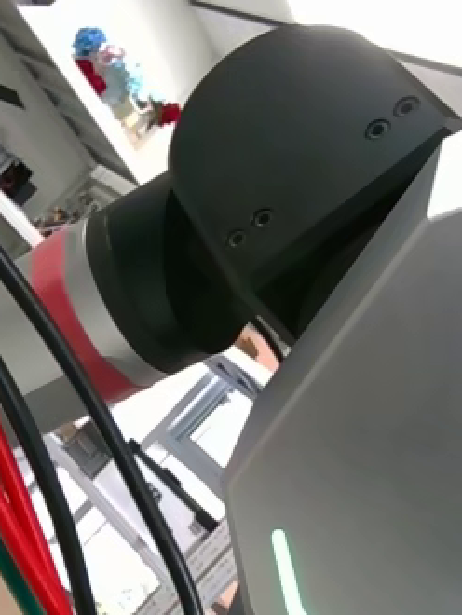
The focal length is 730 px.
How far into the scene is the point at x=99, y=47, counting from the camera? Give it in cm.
297.5 cm

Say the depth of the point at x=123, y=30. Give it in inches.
128.2 in

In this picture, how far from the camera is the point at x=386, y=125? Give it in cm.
27.3 cm

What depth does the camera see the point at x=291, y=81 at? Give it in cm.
29.1 cm

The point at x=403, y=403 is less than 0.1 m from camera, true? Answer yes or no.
No

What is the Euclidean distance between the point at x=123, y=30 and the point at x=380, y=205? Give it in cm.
323.3 cm

